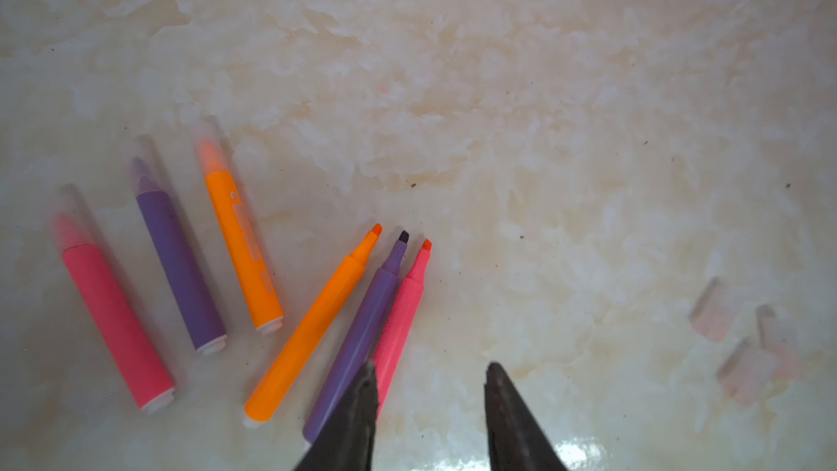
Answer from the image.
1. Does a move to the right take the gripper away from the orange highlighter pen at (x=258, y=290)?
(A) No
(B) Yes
(B) Yes
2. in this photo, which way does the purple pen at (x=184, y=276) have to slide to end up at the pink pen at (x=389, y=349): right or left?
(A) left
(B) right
(B) right
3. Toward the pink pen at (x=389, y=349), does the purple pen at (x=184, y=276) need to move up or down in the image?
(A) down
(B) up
(A) down
